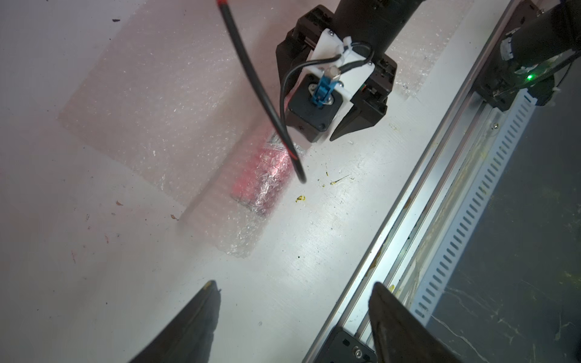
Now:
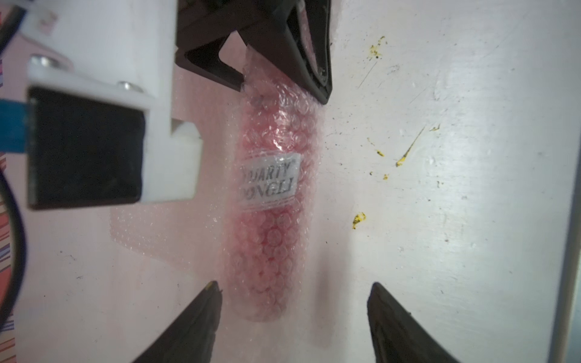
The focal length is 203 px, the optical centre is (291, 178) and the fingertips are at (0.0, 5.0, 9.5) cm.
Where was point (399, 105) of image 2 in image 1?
[345, 159]
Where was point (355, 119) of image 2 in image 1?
[325, 150]
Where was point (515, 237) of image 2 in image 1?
[355, 239]
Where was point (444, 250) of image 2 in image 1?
[328, 233]
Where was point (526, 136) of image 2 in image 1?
[376, 202]
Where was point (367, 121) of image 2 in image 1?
[329, 155]
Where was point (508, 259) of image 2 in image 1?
[348, 247]
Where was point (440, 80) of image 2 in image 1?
[363, 161]
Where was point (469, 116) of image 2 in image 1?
[364, 182]
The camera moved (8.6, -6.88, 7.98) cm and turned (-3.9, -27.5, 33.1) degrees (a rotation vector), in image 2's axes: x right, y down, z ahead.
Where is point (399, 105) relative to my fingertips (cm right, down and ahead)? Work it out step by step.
In image 1: (345, 159)
Lens distortion: small
Corrected for the turn = (345, 159) rotated by (3.9, 27.5, -33.1) degrees = (438, 71)
Parallax in x = 438 − 399 = 39 px
Pixels from centre = 438 − 291 = 147 px
Depth = (focal length × move right − pixels from centre × move ahead) / parallax = (203 × 8.6 − 147 × 7.98) / 39 = (1745.8 − 1173.06) / 39 = 572.74 / 39 = 14.7 cm
Right of the camera ≈ 7.9 cm
Down from the camera ≈ -5.0 cm
Offset = (right, down, depth) − fingertips = (7.9, -5.0, 14.7) − (0.0, 5.0, 9.5) = (7.9, -10.0, 5.2) cm
If I closed now, would that point be between the fingertips? no
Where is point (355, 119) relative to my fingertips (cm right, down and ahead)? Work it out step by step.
In image 1: (325, 150)
Lens distortion: small
Corrected for the turn = (325, 150) rotated by (3.9, 27.5, -33.1) degrees = (406, 80)
Parallax in x = 406 − 355 = 51 px
Pixels from centre = 406 − 291 = 115 px
Depth = (focal length × move right − pixels from centre × move ahead) / parallax = (203 × 8.6 − 115 × 7.98) / 51 = (1745.8 − 917.7) / 51 = 828.1 / 51 = 16.2 cm
Right of the camera ≈ 5.1 cm
Down from the camera ≈ -4.5 cm
Offset = (right, down, depth) − fingertips = (5.1, -4.5, 16.2) − (0.0, 5.0, 9.5) = (5.1, -9.5, 6.7) cm
If I closed now, would that point be between the fingertips? no
